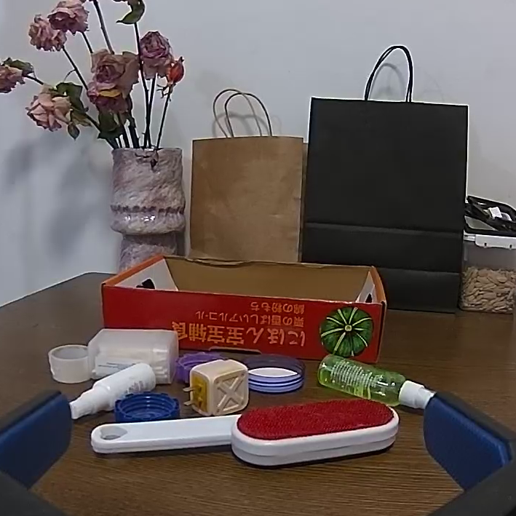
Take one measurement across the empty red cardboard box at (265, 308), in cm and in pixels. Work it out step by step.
Actual span ≈ 32.4 cm
Edges: (101, 300), (385, 315)
Apparent span = √((385 - 101)² + (315 - 300)²) = 284 px
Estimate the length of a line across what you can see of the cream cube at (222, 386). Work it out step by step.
Actual span ≈ 5.1 cm
Edges: (188, 389), (247, 385)
Apparent span = √((247 - 188)² + (389 - 385)²) = 59 px
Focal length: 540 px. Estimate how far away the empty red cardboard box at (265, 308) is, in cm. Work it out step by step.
Distance from the camera = focal length · actual span / apparent span = 540 · 32.4 / 284 = 61.6 cm
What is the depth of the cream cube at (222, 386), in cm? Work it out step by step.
Distance from the camera = focal length · actual span / apparent span = 540 · 5.1 / 59 = 46.7 cm
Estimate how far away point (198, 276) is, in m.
0.832
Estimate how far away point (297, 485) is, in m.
0.351
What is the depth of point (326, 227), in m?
0.838
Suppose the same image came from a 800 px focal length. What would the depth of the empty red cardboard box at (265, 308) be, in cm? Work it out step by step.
Distance from the camera = focal length · actual span / apparent span = 800 · 32.4 / 284 = 91.3 cm
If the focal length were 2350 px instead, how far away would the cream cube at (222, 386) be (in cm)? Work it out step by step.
Distance from the camera = focal length · actual span / apparent span = 2350 · 5.1 / 59 = 203.1 cm
